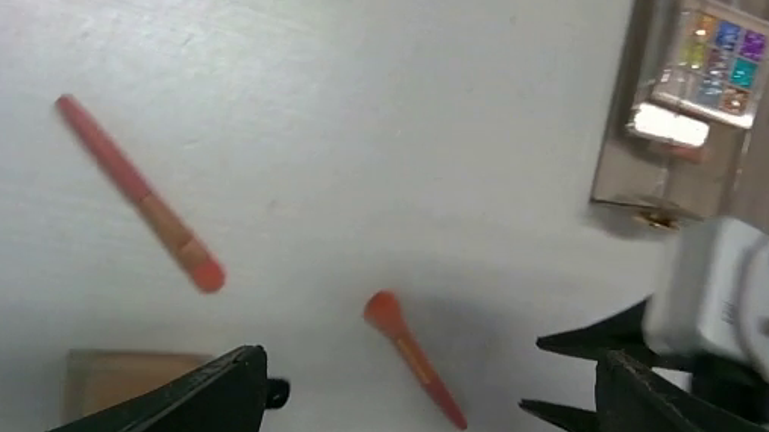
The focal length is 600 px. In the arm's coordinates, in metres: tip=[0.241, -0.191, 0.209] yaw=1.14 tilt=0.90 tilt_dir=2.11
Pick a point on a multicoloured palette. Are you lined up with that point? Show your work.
Multicoloured palette: at (715, 75)
Spot straight below the gripper: (228, 271)
Gap right in the picture ~ 0.307 m
Gap up in the picture ~ 0.116 m
Picture right, in the arm's axes = (cos(yaw), sin(yaw)) = (cos(1.14), sin(1.14)) = (0.418, 0.909)
Picture up, in the arm's axes = (-sin(yaw), cos(yaw)) = (-0.909, 0.418)
Move = gap right * picture right + gap up * picture up = 0.307 * (0.418, 0.909) + 0.116 * (-0.909, 0.418) = (0.023, 0.328) m
Goal = tip + move = (0.241, -0.191) + (0.023, 0.328) = (0.264, 0.137) m
Distance to move = sqrt(0.023**2 + 0.328**2) = 0.329 m
Lined up (within 0.02 m)? 0.329 >= 0.02, so no
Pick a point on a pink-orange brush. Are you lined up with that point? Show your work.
Pink-orange brush: at (179, 241)
Spot straight below the gripper: (228, 271)
Gap right in the picture ~ -0.023 m
Gap up in the picture ~ 0.017 m
Picture right, in the arm's axes = (cos(yaw), sin(yaw)) = (cos(1.14), sin(1.14)) = (0.418, 0.909)
Picture up, in the arm's axes = (-sin(yaw), cos(yaw)) = (-0.909, 0.418)
Move = gap right * picture right + gap up * picture up = -0.023 * (0.418, 0.909) + 0.017 * (-0.909, 0.418) = (-0.025, -0.014) m
Goal = tip + move = (0.241, -0.191) + (-0.025, -0.014) = (0.216, -0.205) m
Distance to move = sqrt((-0.025)**2 + (-0.014)**2) = 0.029 m
Lined up (within 0.02 m)? 0.029 >= 0.02, so no
